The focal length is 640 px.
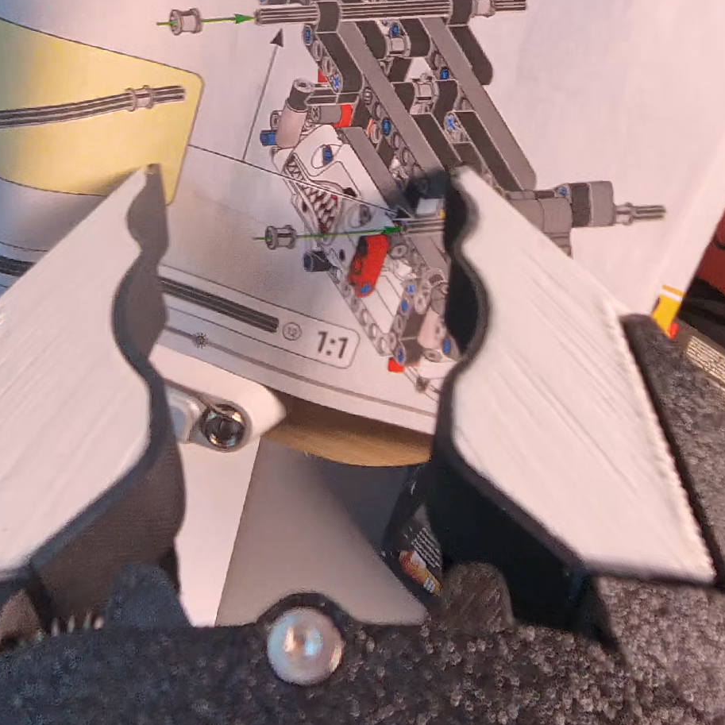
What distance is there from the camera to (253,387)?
16.1 centimetres

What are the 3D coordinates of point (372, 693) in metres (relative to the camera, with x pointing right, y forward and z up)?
(0.000, 0.055, -0.024)

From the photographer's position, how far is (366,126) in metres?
0.14

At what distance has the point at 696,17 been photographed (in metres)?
0.13

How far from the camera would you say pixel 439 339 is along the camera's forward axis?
161 millimetres

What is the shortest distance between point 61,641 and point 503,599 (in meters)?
0.04

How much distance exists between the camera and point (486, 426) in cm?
8.0

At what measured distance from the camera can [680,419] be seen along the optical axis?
0.08m

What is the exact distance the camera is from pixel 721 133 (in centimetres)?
14.2

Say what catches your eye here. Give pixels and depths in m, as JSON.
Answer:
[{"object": "instruction booklet", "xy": [373, 49], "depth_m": 0.129}]

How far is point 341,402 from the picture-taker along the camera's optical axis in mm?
165

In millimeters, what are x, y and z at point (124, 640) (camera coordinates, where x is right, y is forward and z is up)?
(-20, 56, -22)
